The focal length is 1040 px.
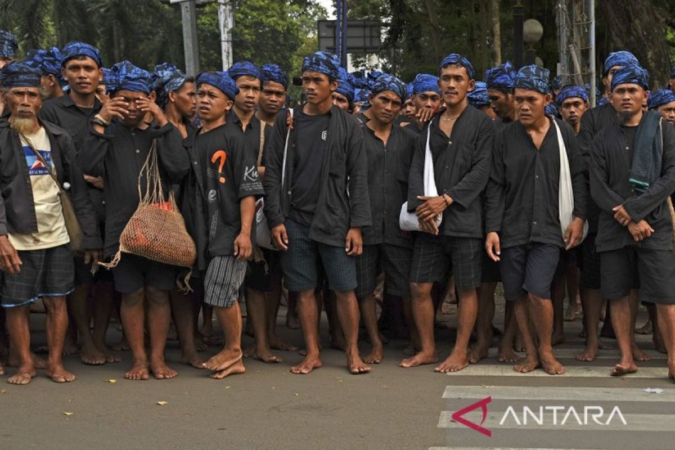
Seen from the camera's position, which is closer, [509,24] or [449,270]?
[449,270]

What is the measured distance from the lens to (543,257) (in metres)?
7.61

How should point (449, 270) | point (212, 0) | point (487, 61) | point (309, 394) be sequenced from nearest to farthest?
point (309, 394) < point (449, 270) < point (212, 0) < point (487, 61)

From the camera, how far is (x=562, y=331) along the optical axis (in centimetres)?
879

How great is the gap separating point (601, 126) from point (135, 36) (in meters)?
15.5

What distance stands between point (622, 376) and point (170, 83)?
4.17 meters

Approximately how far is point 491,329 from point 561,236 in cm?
114

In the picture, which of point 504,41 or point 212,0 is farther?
point 504,41

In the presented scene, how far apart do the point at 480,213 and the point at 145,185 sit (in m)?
2.49

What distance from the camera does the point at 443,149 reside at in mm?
7883

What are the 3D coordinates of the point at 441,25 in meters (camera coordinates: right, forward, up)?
(2.72, 27.30, 5.22)

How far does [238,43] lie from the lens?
43.9 metres

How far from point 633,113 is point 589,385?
197 cm

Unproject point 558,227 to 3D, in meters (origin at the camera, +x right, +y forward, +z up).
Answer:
(1.62, 7.64, -0.02)

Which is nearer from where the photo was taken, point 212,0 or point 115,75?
point 115,75

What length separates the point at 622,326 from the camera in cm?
769

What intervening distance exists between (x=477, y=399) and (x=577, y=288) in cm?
358

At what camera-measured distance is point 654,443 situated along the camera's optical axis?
589 centimetres

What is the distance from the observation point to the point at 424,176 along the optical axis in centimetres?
786

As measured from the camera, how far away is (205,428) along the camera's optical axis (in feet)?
20.6

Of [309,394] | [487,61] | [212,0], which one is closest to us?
[309,394]

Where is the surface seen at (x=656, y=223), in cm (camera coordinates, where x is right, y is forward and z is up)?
(227, 743, 1)

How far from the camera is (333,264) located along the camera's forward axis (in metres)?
7.79
